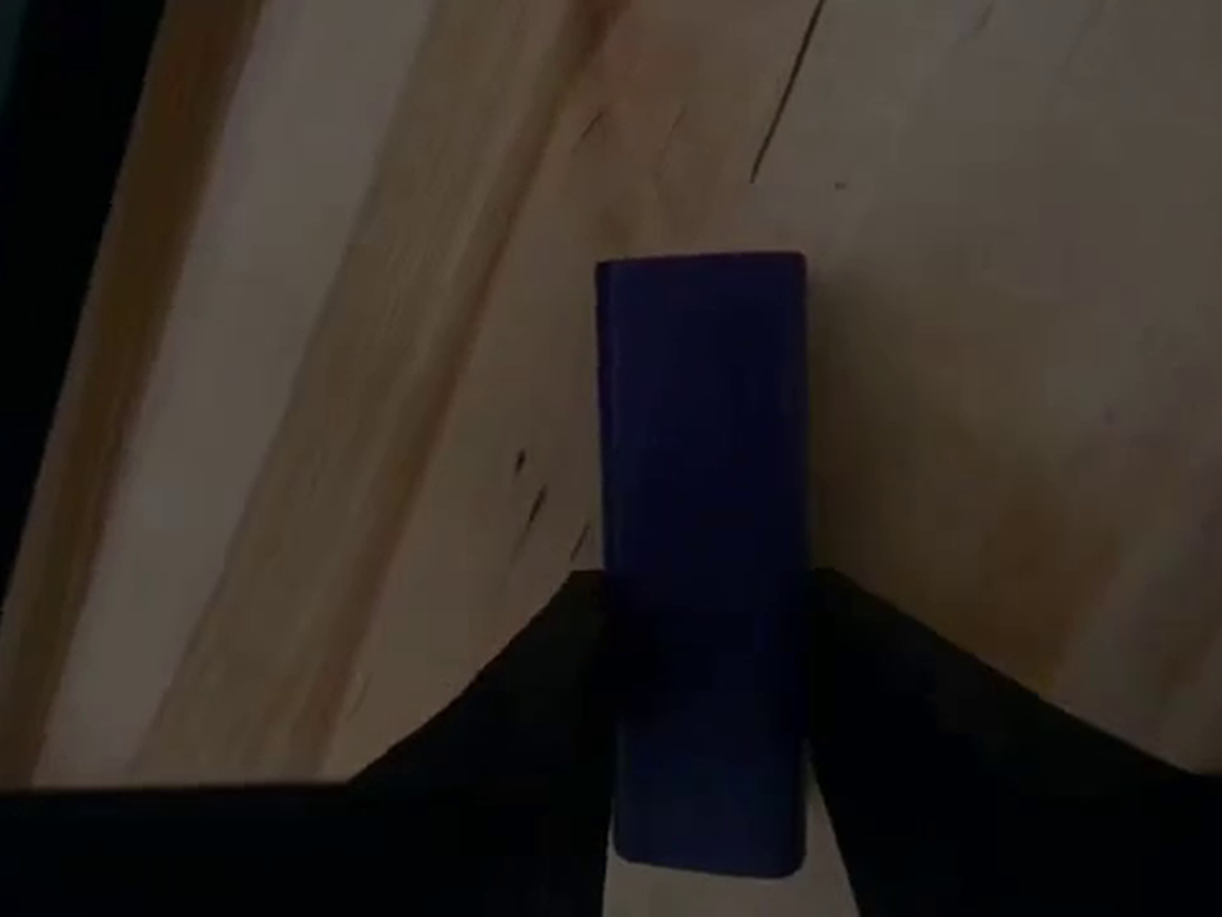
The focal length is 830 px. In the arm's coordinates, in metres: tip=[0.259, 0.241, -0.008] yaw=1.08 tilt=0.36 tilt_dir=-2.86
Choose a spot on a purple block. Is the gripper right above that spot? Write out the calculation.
Purple block: at (701, 513)
Going straight down, the gripper lands at: (713, 610)
Error right in the image ≈ 0.002 m
Error up in the image ≈ 0.016 m
Image right, in the arm's axes = (cos(yaw), sin(yaw)) = (cos(1.08), sin(1.08)) = (0.471, 0.882)
Image up, in the arm's axes = (-sin(yaw), cos(yaw)) = (-0.882, 0.471)
Move = error right × image right + error up × image up = 0.002 × (0.471, 0.882) + 0.016 × (-0.882, 0.471) = (-0.013, 0.009) m
Goal = tip + move = (0.259, 0.241) + (-0.013, 0.009) = (0.246, 0.250) m
Length of the move = √((-0.013)² + 0.009²) = 0.016 m
Lined up (within 0.02 m)? 0.016 < 0.02, so yes
